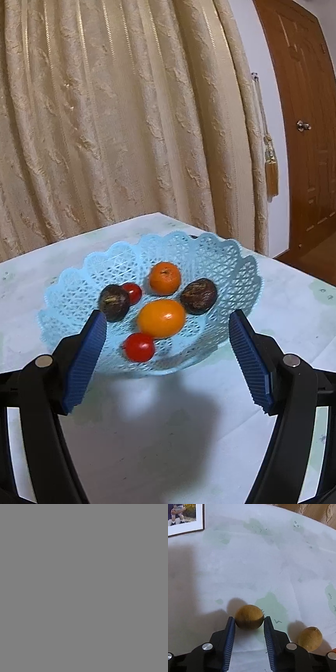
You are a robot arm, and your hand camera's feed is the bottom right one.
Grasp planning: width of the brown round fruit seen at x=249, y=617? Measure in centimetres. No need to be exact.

approx. 3 centimetres

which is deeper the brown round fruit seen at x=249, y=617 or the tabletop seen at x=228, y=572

the tabletop

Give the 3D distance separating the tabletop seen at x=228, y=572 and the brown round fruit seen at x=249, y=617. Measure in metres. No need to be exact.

approx. 0.07 metres

